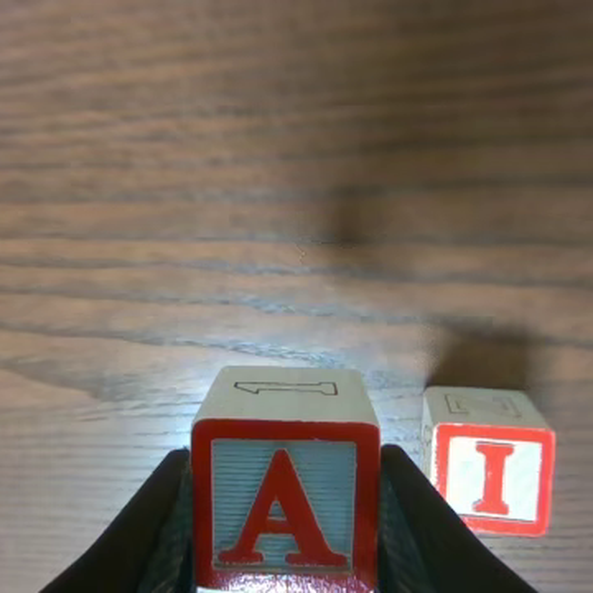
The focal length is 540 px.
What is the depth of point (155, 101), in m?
0.171
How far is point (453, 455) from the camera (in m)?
0.140
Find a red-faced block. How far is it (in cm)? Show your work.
Pixel: (488, 438)
Edges: (484, 530), (491, 390)
Apparent size = sqrt((491 - 484)^2 + (530 - 390)^2) = 140 px
Actual size: about 3.9 cm
Distance = focal length * actual size / apparent size = 540 * 3.9 / 140 = 15.0 cm
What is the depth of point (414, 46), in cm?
15.5
